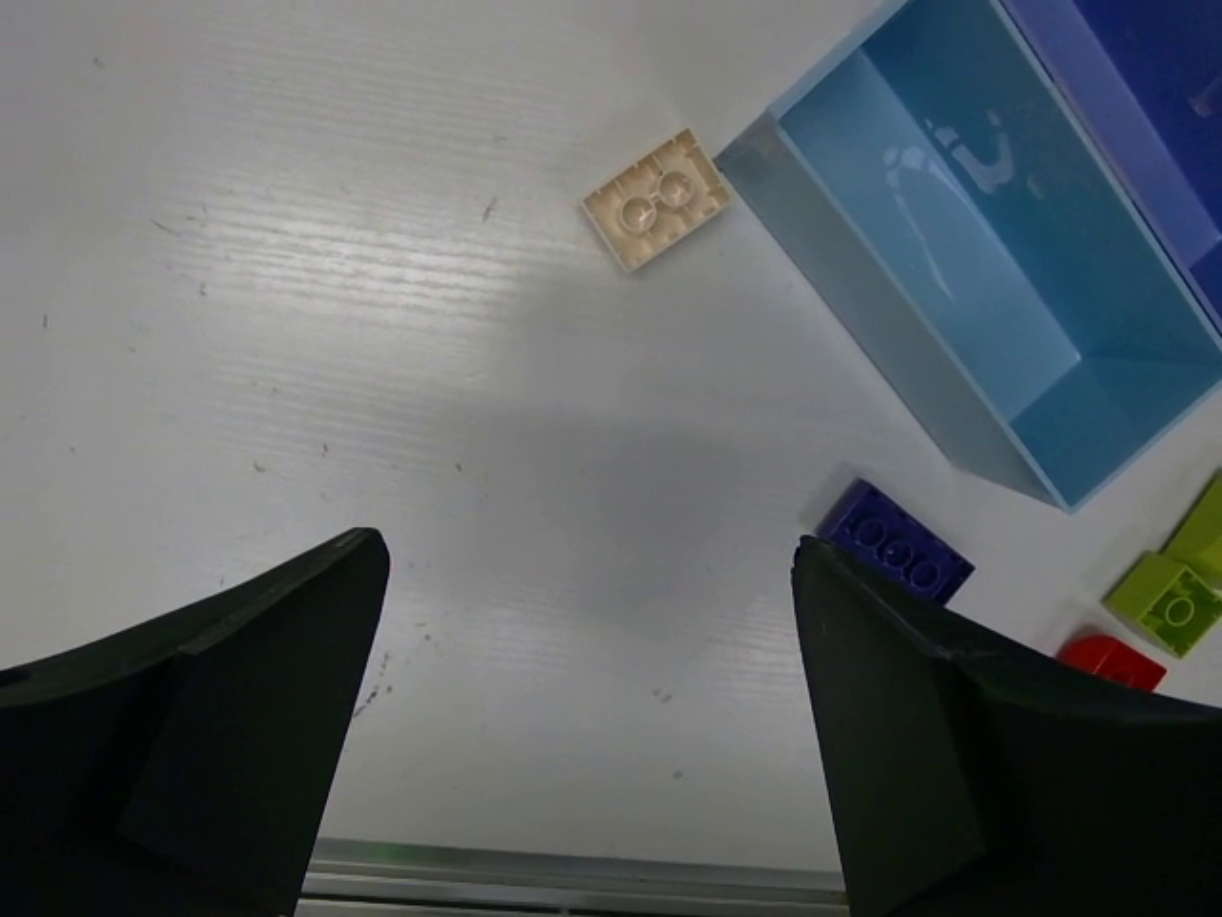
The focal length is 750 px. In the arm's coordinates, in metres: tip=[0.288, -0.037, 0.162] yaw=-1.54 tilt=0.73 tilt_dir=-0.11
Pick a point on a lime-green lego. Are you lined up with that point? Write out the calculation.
Lime-green lego: at (1165, 597)
Going straight down, the gripper lands at: (550, 446)
Offset right in the image ≈ 0.265 m
Offset up in the image ≈ -0.065 m
Image right, in the arm's axes = (cos(yaw), sin(yaw)) = (cos(-1.54), sin(-1.54)) = (0.031, -1.000)
Image up, in the arm's axes = (-sin(yaw), cos(yaw)) = (1.000, 0.031)
Move = offset right × image right + offset up × image up = 0.265 × (0.031, -1.000) + (-0.065) × (1.000, 0.031) = (-0.057, -0.267) m
New position = tip + move = (0.288, -0.037) + (-0.057, -0.267) = (0.231, -0.304) m
Length of the move = √((-0.057)² + (-0.267)²) = 0.273 m
Lined up (within 0.02 m)? 0.273 ≥ 0.02, so no
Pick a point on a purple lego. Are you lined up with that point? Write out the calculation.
Purple lego: at (867, 524)
Going straight down, the gripper lands at: (550, 446)
Offset right in the image ≈ 0.131 m
Offset up in the image ≈ -0.032 m
Image right, in the arm's axes = (cos(yaw), sin(yaw)) = (cos(-1.54), sin(-1.54)) = (0.031, -1.000)
Image up, in the arm's axes = (-sin(yaw), cos(yaw)) = (1.000, 0.031)
Move = offset right × image right + offset up × image up = 0.131 × (0.031, -1.000) + (-0.032) × (1.000, 0.031) = (-0.028, -0.132) m
New position = tip + move = (0.288, -0.037) + (-0.028, -0.132) = (0.260, -0.169) m
Length of the move = √((-0.028)² + (-0.132)²) = 0.135 m
Lined up (within 0.02 m)? 0.135 ≥ 0.02, so no
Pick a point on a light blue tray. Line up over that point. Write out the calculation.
Light blue tray: at (936, 190)
Going straight down, the gripper lands at: (550, 446)
Offset right in the image ≈ 0.150 m
Offset up in the image ≈ 0.101 m
Image right, in the arm's axes = (cos(yaw), sin(yaw)) = (cos(-1.54), sin(-1.54)) = (0.031, -1.000)
Image up, in the arm's axes = (-sin(yaw), cos(yaw)) = (1.000, 0.031)
Move = offset right × image right + offset up × image up = 0.150 × (0.031, -1.000) + 0.101 × (1.000, 0.031) = (0.106, -0.147) m
New position = tip + move = (0.288, -0.037) + (0.106, -0.147) = (0.394, -0.184) m
Length of the move = √(0.106² + (-0.147)²) = 0.181 m
Lined up already (within 0.02 m)? 0.181 ≥ 0.02, so no
